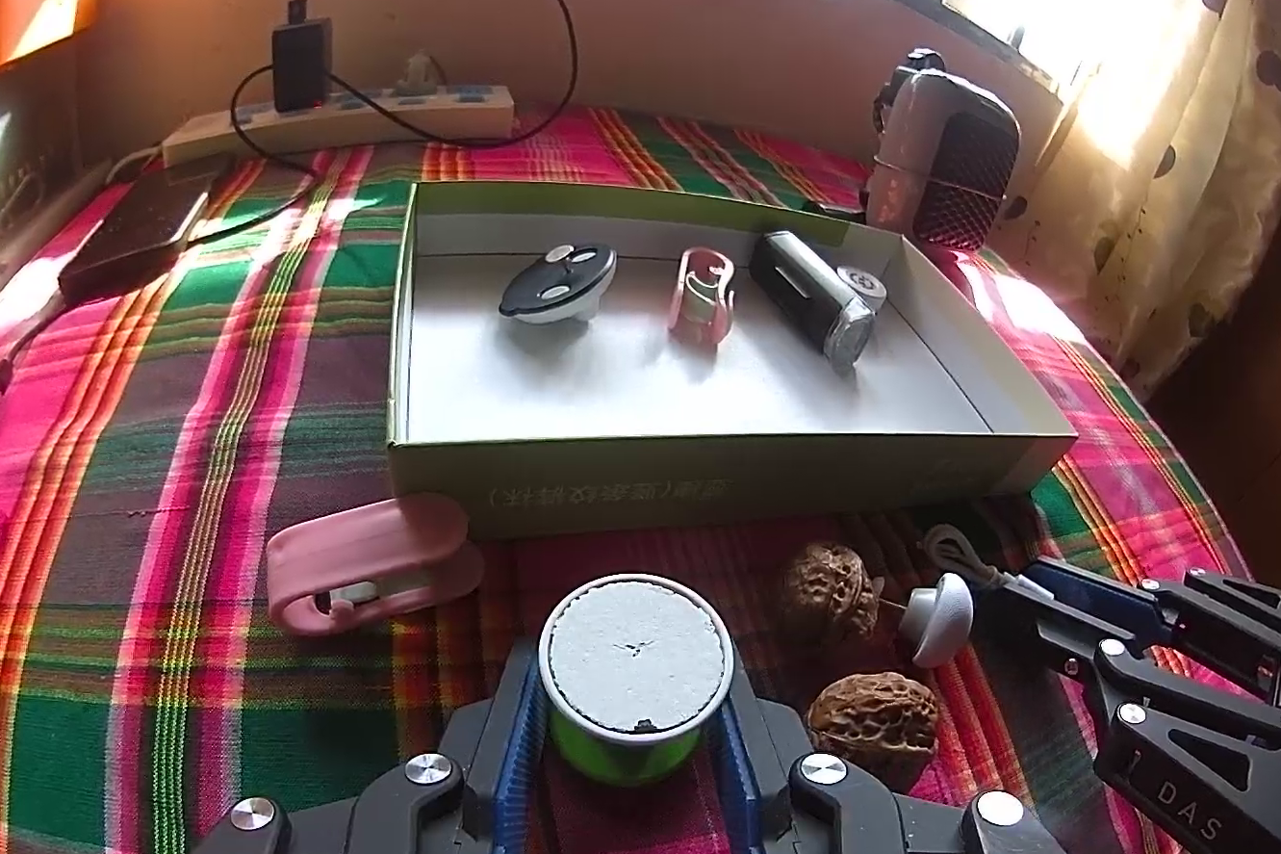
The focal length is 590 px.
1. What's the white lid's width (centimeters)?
3.4cm
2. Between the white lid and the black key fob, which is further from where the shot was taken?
The black key fob
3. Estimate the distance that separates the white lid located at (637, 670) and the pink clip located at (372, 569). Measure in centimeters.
5.6cm
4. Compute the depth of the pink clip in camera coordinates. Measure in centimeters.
11.2cm
